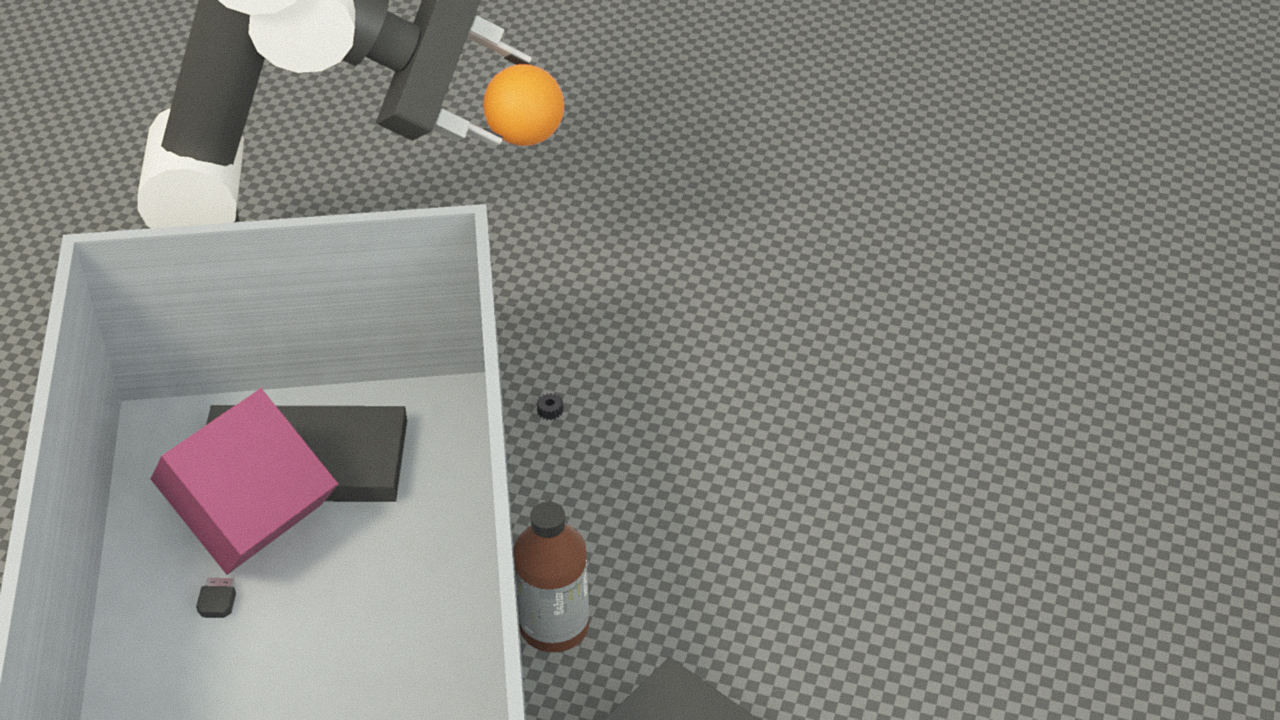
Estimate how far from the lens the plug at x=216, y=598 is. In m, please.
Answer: 1.68 meters
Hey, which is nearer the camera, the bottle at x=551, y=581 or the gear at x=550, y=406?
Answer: The bottle
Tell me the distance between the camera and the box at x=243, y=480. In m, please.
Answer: 1.68 meters
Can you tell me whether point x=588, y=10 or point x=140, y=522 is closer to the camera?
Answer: Point x=140, y=522
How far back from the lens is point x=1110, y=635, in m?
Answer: 1.67 meters
